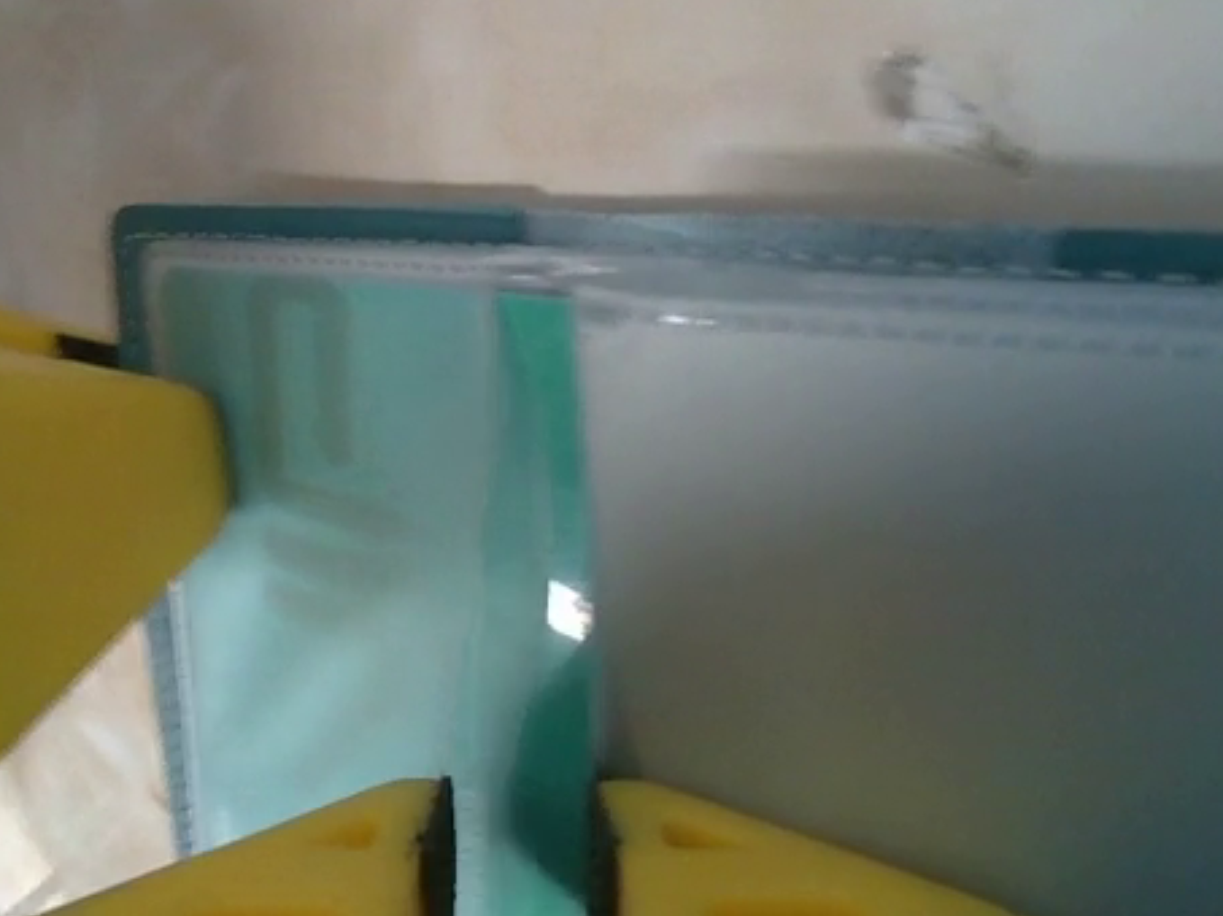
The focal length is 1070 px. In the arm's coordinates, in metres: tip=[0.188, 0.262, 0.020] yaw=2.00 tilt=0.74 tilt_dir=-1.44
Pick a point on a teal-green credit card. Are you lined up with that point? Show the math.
Teal-green credit card: pixel (549, 479)
Going straight down, the gripper lands at: (540, 820)
Offset right in the picture ≈ 0.000 m
Offset up in the picture ≈ 0.032 m
Picture right, in the arm's axes = (cos(yaw), sin(yaw)) = (cos(2.00), sin(2.00)) = (-0.416, 0.909)
Picture up, in the arm's axes = (-sin(yaw), cos(yaw)) = (-0.909, -0.416)
Move = offset right × picture right + offset up × picture up = 0.000 × (-0.416, 0.909) + 0.032 × (-0.909, -0.416) = (-0.029, -0.013) m
Target = tip + move = (0.188, 0.262) + (-0.029, -0.013) = (0.159, 0.249) m
Distance to move = √((-0.029)² + (-0.013)²) = 0.032 m
Lined up (within 0.02 m)? 0.032 ≥ 0.02, so no
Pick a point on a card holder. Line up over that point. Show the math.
Card holder: pixel (948, 584)
Going straight down, the gripper lands at: (540, 820)
Offset right in the picture ≈ 0.033 m
Offset up in the picture ≈ 0.031 m
Picture right, in the arm's axes = (cos(yaw), sin(yaw)) = (cos(2.00), sin(2.00)) = (-0.416, 0.909)
Picture up, in the arm's axes = (-sin(yaw), cos(yaw)) = (-0.909, -0.416)
Move = offset right × picture right + offset up × picture up = 0.033 × (-0.416, 0.909) + 0.031 × (-0.909, -0.416) = (-0.042, 0.017) m
Target = tip + move = (0.188, 0.262) + (-0.042, 0.017) = (0.146, 0.279) m
Distance to move = √((-0.042)² + 0.017²) = 0.045 m
Lined up to begin with (within 0.02 m)? 0.045 ≥ 0.02, so no
